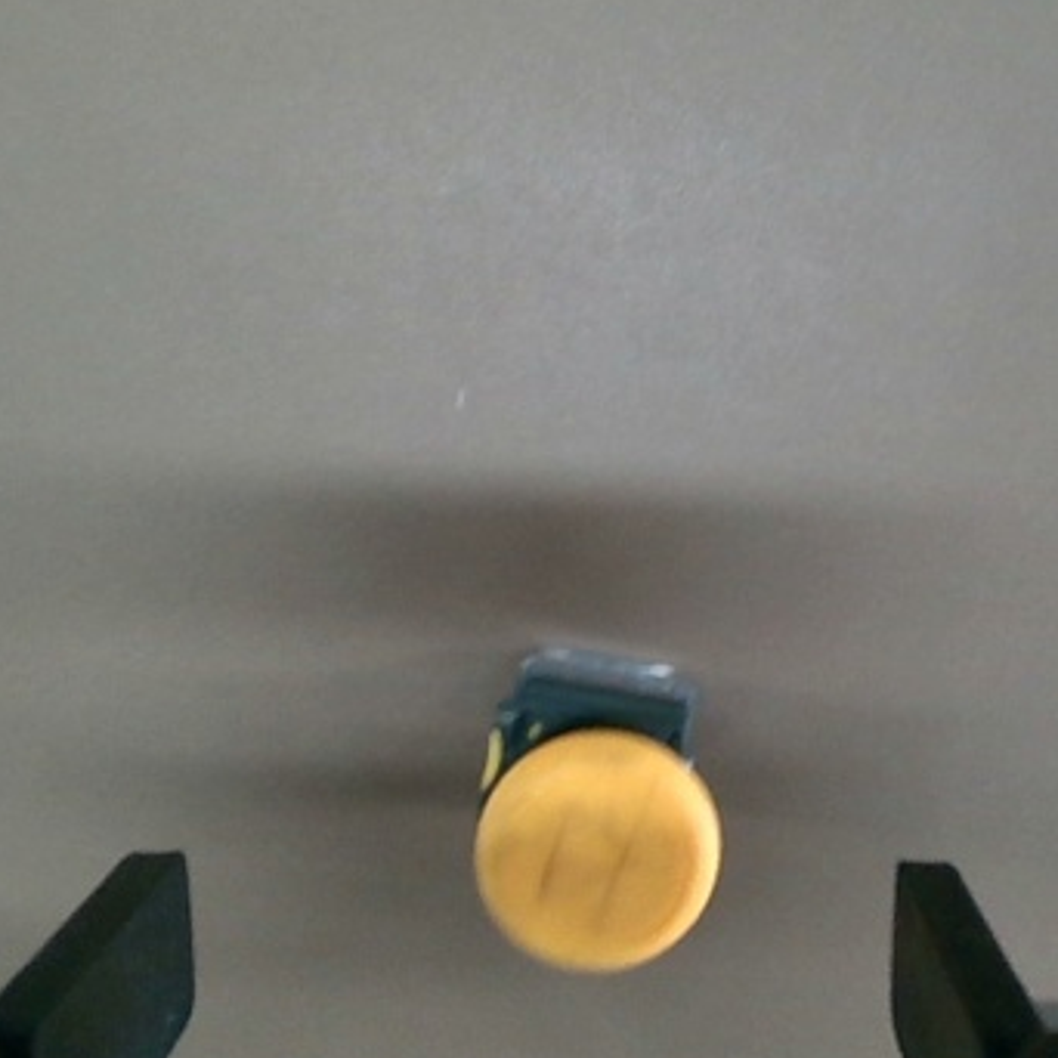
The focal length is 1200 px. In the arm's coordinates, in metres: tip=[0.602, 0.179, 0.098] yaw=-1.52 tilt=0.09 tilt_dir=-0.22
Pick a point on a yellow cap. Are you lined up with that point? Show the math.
Yellow cap: pixel (601, 830)
Going straight down, the gripper lands at: (558, 830)
Gap right in the picture ≈ 0.007 m
Gap up in the picture ≈ 0.000 m
Picture right, in the arm's axes = (cos(yaw), sin(yaw)) = (cos(-1.52), sin(-1.52)) = (0.051, -0.999)
Picture up, in the arm's axes = (-sin(yaw), cos(yaw)) = (0.999, 0.051)
Move = gap right · picture right + gap up · picture up = 0.007 · (0.051, -0.999) + 0.000 · (0.999, 0.051) = (0.000, -0.007) m
Target = tip + move = (0.602, 0.179) + (0.000, -0.007) = (0.602, 0.172) m
Length of the move = √(0.000² + (-0.007)²) = 0.007 m
Lined up (within 0.02 m)? 0.007 < 0.02, so yes
